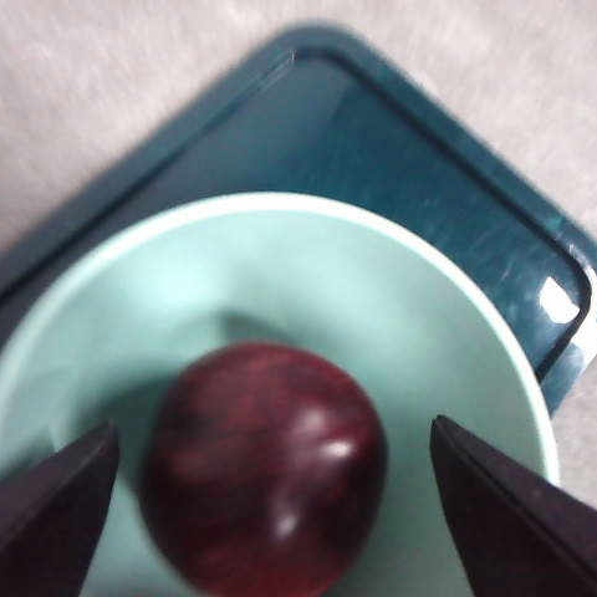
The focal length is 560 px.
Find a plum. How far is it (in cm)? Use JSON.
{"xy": [261, 468], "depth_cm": 11.4}
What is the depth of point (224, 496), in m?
0.113
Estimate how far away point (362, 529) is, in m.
0.123
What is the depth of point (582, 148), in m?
0.234
